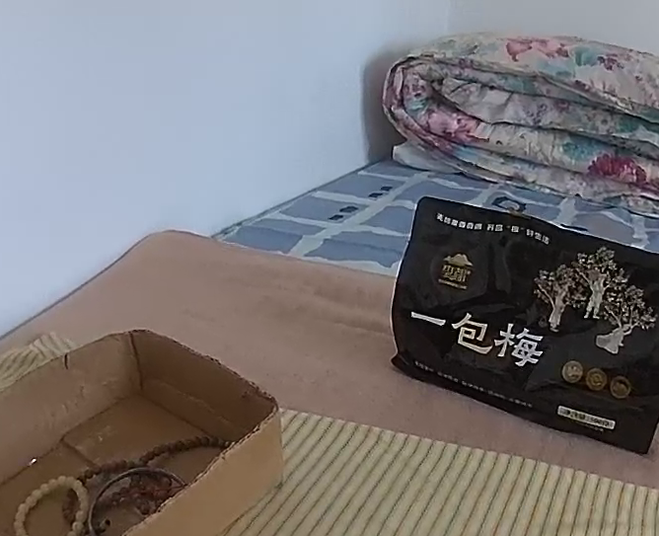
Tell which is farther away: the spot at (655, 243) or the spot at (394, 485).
the spot at (655, 243)
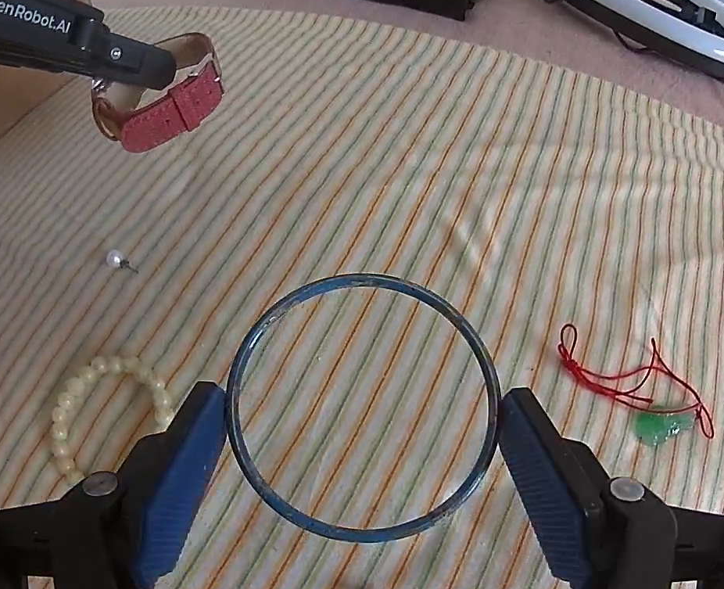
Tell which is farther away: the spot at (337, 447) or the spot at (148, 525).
the spot at (337, 447)
